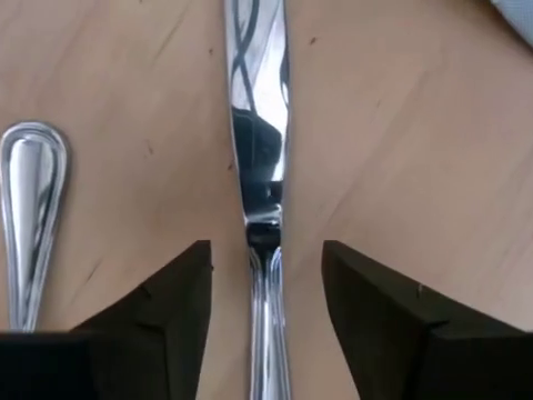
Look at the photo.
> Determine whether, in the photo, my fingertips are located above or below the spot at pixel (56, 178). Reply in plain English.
In the photo, the fingertips are below the spot at pixel (56, 178).
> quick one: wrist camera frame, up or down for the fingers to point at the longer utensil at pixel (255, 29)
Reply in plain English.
Nudge it up.
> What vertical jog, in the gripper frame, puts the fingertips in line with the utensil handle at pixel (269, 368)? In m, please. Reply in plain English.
Shift 0.045 m down to line up.
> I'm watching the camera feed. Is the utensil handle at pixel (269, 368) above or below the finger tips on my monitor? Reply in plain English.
The utensil handle at pixel (269, 368) appears below the finger tips in the photo.
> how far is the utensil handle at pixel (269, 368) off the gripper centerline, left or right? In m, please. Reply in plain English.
For the utensil handle at pixel (269, 368): 0.002 m right.
